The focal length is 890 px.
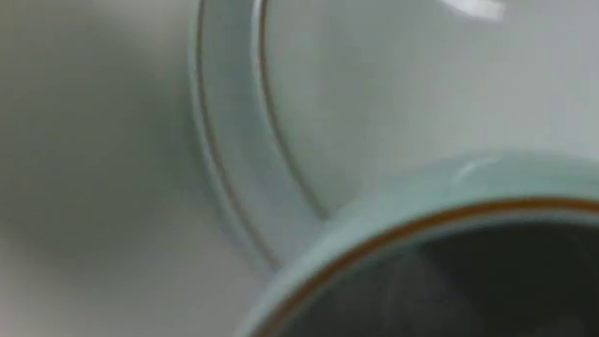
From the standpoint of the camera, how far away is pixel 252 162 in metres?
0.263

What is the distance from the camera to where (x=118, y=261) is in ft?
0.888

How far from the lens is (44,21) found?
278mm

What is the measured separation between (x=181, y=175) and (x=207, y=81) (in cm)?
2.9

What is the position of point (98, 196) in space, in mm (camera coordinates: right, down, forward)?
(-57, 8, 273)

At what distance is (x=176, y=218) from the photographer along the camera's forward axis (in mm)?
271

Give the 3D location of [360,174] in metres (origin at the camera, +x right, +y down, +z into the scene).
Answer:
(0.018, 0.002, 0.259)

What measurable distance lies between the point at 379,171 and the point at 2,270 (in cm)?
11.0

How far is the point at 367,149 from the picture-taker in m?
0.261

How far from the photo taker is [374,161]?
10.27 inches

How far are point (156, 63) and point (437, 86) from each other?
0.083 metres

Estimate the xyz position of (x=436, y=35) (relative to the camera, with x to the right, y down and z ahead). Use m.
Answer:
(0.040, -0.040, 0.263)

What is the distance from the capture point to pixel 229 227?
27.0 centimetres

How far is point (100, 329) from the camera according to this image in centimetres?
26.9

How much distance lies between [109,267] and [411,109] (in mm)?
99

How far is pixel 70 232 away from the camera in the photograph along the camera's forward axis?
272mm

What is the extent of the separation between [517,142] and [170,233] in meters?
0.105

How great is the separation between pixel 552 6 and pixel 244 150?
0.332ft
